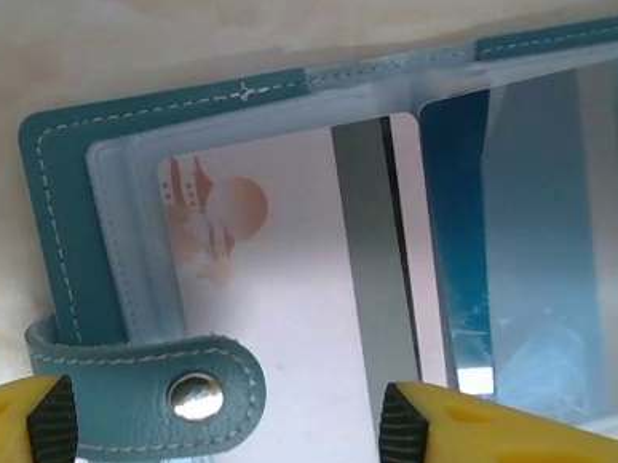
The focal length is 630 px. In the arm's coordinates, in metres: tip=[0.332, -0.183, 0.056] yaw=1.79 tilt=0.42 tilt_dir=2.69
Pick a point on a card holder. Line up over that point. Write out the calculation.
Card holder: pixel (104, 238)
Going straight down, the gripper lands at: (200, 358)
Offset right in the image ≈ -0.015 m
Offset up in the image ≈ 0.020 m
Image right, in the arm's axes = (cos(yaw), sin(yaw)) = (cos(1.79), sin(1.79)) = (-0.217, 0.976)
Image up, in the arm's axes = (-sin(yaw), cos(yaw)) = (-0.976, -0.217)
Move = offset right * image right + offset up * image up = -0.015 * (-0.217, 0.976) + 0.020 * (-0.976, -0.217) = (-0.016, -0.019) m
Goal = tip + move = (0.332, -0.183) + (-0.016, -0.019) = (0.316, -0.202) m
Length of the move = sqrt((-0.016)^2 + (-0.019)^2) = 0.025 m
Lined up already (within 0.02 m)? 0.025 >= 0.02, so no
